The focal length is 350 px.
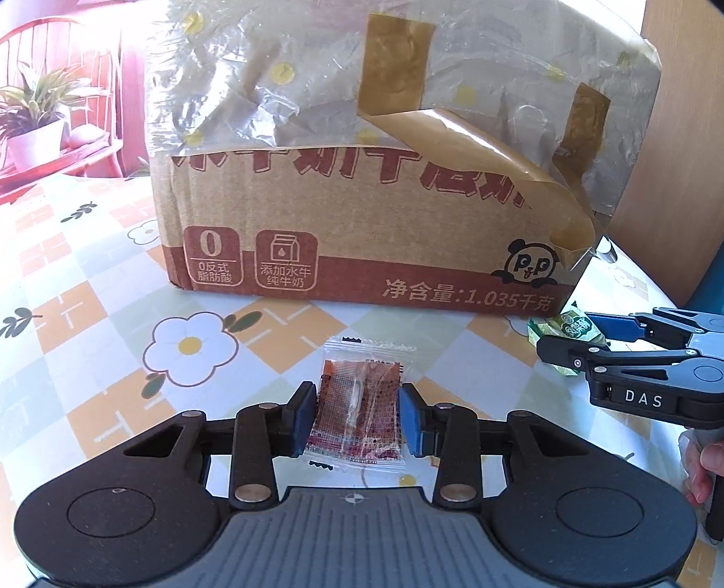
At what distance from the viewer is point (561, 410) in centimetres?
18.2

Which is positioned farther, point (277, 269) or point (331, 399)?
point (277, 269)

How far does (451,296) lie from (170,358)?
0.577 ft

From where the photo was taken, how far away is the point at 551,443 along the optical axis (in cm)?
7.7

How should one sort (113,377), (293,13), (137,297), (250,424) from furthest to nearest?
(137,297), (113,377), (293,13), (250,424)

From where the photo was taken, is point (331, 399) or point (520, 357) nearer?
point (331, 399)

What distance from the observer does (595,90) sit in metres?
0.134

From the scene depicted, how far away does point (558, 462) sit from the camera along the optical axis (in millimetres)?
63

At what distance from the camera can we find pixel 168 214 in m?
0.172

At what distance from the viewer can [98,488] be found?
4.8 centimetres

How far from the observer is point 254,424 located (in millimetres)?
88

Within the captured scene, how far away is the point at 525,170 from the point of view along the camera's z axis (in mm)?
117

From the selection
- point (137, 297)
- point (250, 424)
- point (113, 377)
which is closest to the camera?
point (250, 424)

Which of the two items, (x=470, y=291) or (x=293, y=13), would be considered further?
(x=470, y=291)

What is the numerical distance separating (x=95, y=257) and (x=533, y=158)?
320 millimetres

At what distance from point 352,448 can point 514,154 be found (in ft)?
0.457

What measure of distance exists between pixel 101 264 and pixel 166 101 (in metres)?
0.159

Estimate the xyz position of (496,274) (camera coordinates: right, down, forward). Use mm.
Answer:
(87, -13, 214)

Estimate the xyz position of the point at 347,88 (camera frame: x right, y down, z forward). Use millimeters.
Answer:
(-6, -93, 137)

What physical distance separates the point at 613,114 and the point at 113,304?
0.335 m

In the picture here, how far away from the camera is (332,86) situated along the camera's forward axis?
0.447 feet

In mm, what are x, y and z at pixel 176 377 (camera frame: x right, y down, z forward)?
(-98, 44, 162)

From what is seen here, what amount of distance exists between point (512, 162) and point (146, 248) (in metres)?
0.264
